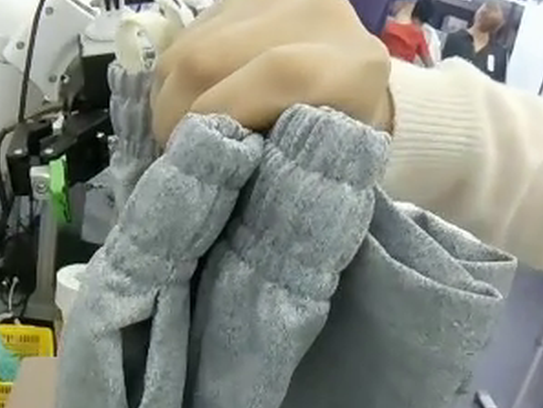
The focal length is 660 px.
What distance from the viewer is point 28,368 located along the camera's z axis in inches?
34.38

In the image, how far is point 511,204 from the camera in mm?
354

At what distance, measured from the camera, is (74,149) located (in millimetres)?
388

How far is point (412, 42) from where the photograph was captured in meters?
3.899

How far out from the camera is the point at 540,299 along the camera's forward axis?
3.976m

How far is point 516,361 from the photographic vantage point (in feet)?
10.099

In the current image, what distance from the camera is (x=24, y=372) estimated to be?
2.821 feet

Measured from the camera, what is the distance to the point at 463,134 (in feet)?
1.112

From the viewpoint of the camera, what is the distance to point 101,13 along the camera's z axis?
0.420 metres
